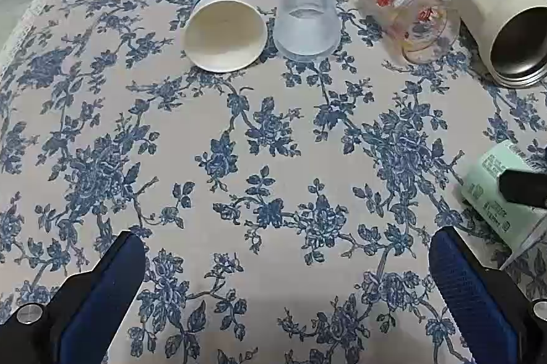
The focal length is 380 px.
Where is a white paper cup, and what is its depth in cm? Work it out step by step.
Pixel: (224, 30)
Edges: (190, 14), (266, 43)
Apparent size = √((266 - 190)² + (43 - 14)²) = 81 px
Physical size ≈ 6.9 cm
Distance = focal length · physical size / apparent size = 380 · 6.9 / 81 = 32.4 cm
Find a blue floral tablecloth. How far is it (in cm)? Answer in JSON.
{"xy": [228, 141], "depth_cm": 28.2}
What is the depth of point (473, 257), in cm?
9.4
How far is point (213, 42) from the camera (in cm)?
31.6
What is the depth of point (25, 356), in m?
0.05
